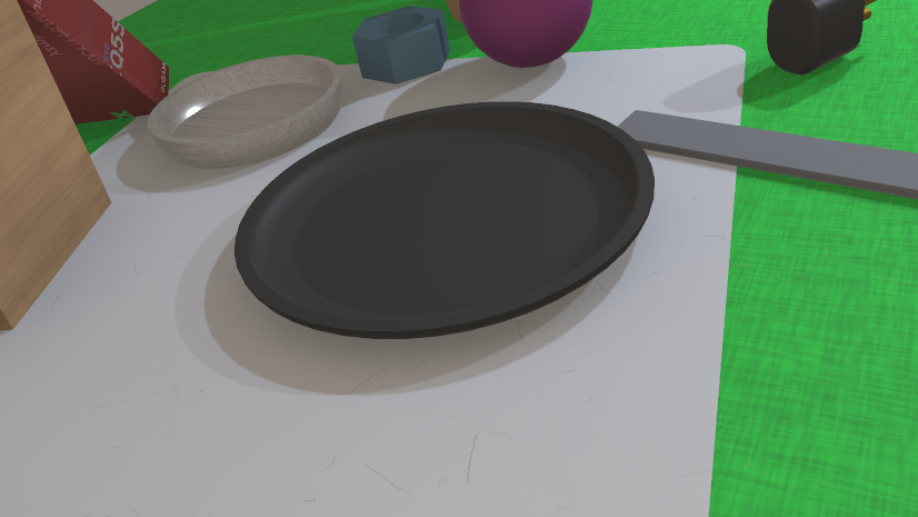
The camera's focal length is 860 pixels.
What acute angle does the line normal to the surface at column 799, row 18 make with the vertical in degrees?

90 degrees

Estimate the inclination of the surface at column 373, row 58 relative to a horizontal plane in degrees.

90 degrees

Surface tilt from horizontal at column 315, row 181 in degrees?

25 degrees

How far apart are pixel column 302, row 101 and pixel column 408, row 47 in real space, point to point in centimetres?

5.3 cm

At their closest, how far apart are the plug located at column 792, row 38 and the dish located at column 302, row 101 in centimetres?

17.3 cm

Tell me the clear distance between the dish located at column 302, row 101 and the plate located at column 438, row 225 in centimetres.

2.6 cm

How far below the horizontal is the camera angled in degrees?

34 degrees

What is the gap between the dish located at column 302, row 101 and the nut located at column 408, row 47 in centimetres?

1.4 cm

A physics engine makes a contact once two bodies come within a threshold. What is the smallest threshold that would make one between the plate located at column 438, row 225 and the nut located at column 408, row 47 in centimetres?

5.9 cm

